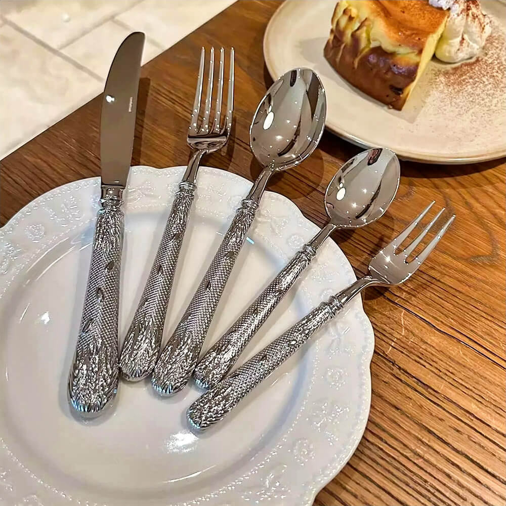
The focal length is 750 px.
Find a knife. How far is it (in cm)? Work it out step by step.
Position in the image: (107, 241)
Endpoints: (89, 417), (134, 32)
Span in the image = sqrt((134 - 89)^2 + (417 - 32)^2) = 388 px
Actual span: about 20.3 cm
Distance from the camera = focal length * actual span / span in the image = 750 * 20.3 / 388 = 39.2 cm
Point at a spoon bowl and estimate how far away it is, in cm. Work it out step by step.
Position in the image: (289, 120)
Endpoints: (269, 167), (310, 70)
Span in the image = sqrt((310 - 269)^2 + (167 - 70)^2) = 105 px
Actual span: about 6.6 cm
Distance from the camera = focal length * actual span / span in the image = 750 * 6.6 / 105 = 47.1 cm
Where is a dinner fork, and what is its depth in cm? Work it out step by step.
Position in the image: (177, 219)
Endpoints: (132, 379), (230, 50)
Span in the image = sqrt((230 - 132)^2 + (379 - 50)^2) = 343 px
Actual span: about 18.1 cm
Distance from the camera = focal length * actual span / span in the image = 750 * 18.1 / 343 = 39.6 cm
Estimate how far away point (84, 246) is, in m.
0.406
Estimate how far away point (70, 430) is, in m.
0.349
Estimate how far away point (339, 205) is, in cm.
43.8
